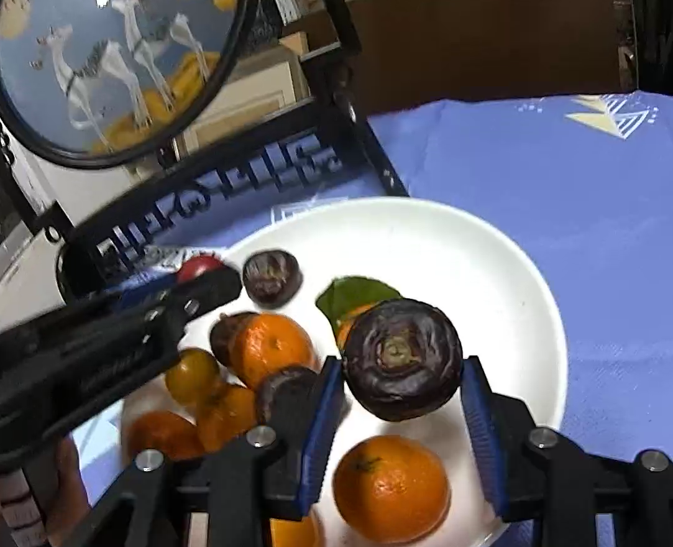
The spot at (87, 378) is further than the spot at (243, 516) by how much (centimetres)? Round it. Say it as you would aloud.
four centimetres
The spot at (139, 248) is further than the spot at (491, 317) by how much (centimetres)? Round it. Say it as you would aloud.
twenty centimetres
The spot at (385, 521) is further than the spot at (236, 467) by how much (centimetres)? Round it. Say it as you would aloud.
five centimetres
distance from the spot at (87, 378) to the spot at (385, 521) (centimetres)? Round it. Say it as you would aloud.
eleven centimetres
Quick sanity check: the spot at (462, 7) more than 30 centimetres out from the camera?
yep
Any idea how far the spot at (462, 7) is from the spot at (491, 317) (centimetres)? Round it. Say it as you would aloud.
eighty-eight centimetres
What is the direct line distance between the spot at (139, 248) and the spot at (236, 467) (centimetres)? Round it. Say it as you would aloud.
thirty-eight centimetres
